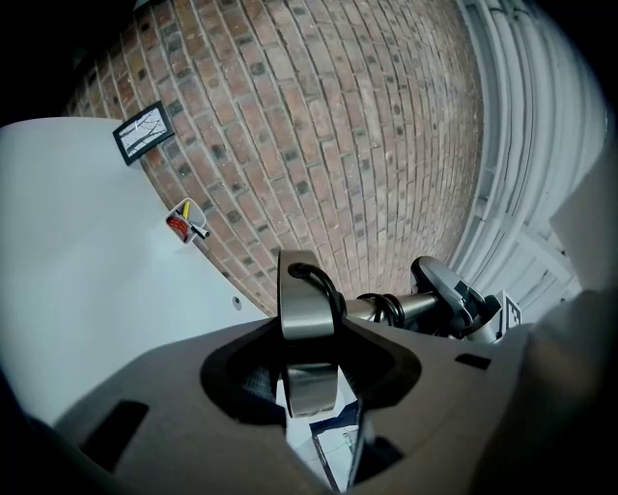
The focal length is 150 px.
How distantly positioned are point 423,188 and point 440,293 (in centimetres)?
67.5

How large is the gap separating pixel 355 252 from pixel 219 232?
57.5cm

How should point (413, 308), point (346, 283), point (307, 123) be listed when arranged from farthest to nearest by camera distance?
point (346, 283), point (307, 123), point (413, 308)

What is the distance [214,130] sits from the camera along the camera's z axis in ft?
0.904

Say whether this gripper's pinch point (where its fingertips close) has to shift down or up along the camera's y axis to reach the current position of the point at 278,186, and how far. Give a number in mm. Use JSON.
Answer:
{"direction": "up", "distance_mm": 234}

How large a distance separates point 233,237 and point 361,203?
0.482 meters

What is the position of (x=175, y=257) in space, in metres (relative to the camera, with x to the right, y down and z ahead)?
(-0.361, 0.030, 0.312)

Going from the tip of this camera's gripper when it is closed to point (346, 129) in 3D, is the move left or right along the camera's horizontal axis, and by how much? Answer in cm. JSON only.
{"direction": "right", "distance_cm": 10.4}

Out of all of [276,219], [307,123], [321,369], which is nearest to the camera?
[321,369]

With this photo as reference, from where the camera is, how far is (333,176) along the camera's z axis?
1.452ft

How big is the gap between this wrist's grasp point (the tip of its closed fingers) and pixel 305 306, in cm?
3.0

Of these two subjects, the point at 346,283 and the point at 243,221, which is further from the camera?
the point at 346,283

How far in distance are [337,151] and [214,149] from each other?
351mm

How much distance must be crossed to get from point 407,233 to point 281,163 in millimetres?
728

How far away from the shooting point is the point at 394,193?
0.548m

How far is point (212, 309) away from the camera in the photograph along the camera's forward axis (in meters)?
0.373

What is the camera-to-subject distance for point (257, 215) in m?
0.445

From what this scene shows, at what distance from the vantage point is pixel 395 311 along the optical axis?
5.01 inches

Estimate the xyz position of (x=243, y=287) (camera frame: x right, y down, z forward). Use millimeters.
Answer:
(-287, 181, 598)

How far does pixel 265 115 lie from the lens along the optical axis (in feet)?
0.962

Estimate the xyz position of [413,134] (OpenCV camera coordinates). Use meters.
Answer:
(0.409, -0.436, 0.413)

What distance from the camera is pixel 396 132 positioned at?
1.308 feet

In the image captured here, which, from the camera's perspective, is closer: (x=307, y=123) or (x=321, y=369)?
(x=321, y=369)

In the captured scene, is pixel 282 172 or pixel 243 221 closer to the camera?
pixel 282 172

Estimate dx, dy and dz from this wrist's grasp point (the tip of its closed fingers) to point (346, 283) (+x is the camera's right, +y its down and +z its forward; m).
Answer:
(0.203, 0.159, 0.691)

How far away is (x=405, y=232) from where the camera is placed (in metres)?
0.709

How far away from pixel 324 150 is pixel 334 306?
443mm
